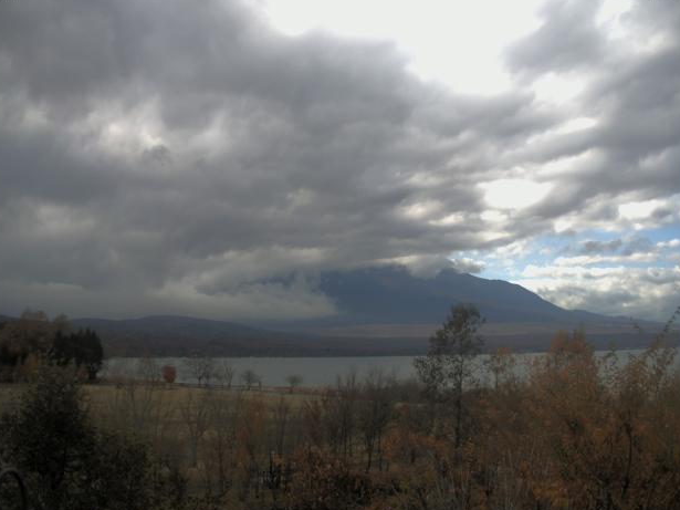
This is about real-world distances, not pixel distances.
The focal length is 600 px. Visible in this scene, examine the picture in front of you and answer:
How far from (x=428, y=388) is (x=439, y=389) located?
0.71m

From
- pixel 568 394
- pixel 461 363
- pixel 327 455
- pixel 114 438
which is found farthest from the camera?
pixel 461 363

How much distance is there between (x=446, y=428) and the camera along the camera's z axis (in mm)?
29799

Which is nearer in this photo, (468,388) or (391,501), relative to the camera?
(391,501)

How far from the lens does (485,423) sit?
27200mm

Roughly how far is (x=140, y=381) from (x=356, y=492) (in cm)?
2866

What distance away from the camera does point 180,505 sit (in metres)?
19.9

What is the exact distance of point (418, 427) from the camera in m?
30.9

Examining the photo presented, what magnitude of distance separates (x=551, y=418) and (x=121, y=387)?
28.3 meters

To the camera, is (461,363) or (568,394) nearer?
(568,394)

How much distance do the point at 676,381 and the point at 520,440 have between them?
15.7ft

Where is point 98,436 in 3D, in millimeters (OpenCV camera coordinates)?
(-5840, 4401, 14548)

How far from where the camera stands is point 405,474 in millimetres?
18662

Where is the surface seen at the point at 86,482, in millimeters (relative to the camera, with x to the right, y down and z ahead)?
(-5869, 5287, 13909)

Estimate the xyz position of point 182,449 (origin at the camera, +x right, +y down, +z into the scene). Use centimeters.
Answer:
(-683, 848, 2613)

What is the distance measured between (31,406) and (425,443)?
13721mm

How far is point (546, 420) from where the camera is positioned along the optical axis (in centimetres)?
1237

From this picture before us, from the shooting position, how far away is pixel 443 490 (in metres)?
10.1

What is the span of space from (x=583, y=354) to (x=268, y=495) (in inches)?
554

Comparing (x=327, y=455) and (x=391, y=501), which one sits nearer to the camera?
(x=391, y=501)

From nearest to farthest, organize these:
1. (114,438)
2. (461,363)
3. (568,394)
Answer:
(568,394) < (114,438) < (461,363)

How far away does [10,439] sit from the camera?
13.6 metres

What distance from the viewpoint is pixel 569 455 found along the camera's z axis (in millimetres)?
11127
